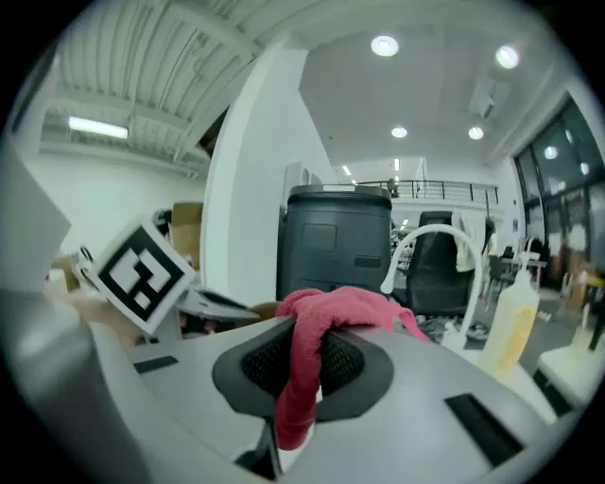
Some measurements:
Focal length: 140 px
camera depth of the spot at <188, 210> = 119.1 cm
closer: the spot at <226, 156> or the spot at <311, 373> = the spot at <311, 373>
camera range to the spot at <272, 251> = 65.4 cm
the spot at <227, 129> observed depth = 55.2 cm
